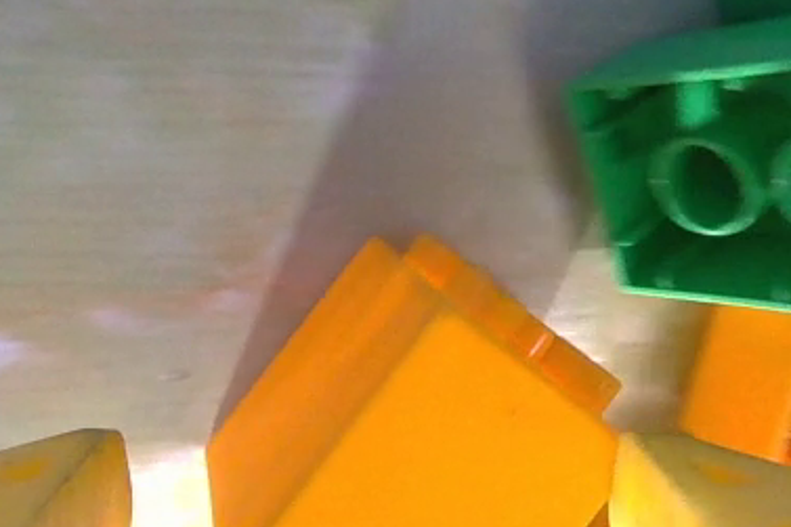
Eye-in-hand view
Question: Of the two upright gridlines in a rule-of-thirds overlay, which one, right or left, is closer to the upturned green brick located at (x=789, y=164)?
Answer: right

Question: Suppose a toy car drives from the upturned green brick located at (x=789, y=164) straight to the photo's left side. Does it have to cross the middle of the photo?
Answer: yes

